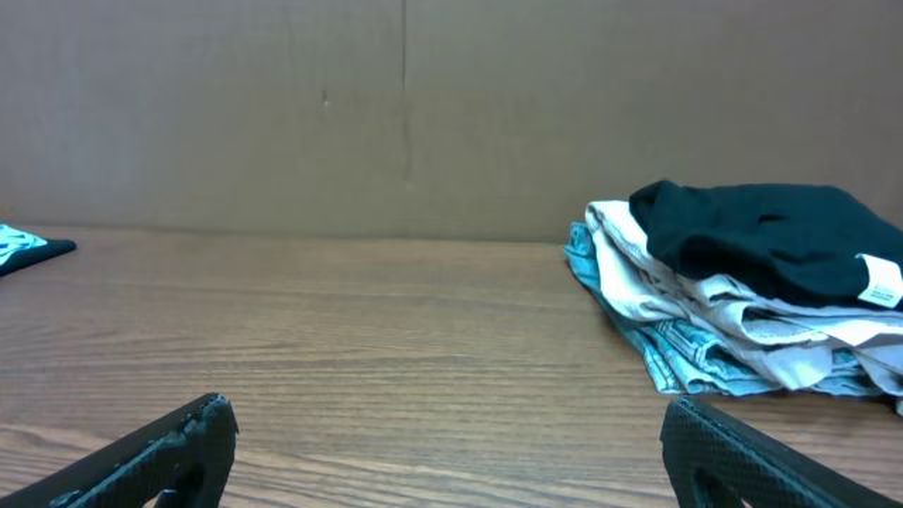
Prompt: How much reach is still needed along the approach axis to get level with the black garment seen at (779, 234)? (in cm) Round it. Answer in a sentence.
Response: Counting only the direction the gripper points, the black garment seen at (779, 234) is ahead of the jaw tips by 25 centimeters.

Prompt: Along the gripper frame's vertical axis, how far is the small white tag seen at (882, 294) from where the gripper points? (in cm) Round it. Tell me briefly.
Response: You'd move 8 centimeters down.

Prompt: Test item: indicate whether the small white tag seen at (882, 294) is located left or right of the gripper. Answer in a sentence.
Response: To line up with the small white tag seen at (882, 294), the gripper must shift right.

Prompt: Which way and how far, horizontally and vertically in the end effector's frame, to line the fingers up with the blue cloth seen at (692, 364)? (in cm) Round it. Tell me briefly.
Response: It's 19 centimeters right and 15 centimeters down.

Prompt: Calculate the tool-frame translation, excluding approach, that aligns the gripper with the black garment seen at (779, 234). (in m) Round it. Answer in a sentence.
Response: It's 0.25 meters right and 0.06 meters down in the gripper's frame.

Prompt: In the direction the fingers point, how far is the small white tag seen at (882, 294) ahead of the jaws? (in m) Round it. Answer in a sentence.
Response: Only counting the approach direction, the small white tag seen at (882, 294) is forward of the fingertip plane by 0.19 meters.

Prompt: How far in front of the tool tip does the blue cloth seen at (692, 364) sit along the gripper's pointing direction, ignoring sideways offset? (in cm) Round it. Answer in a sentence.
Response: The fingertips would come level with the blue cloth seen at (692, 364) after a forward move of 21 centimeters.

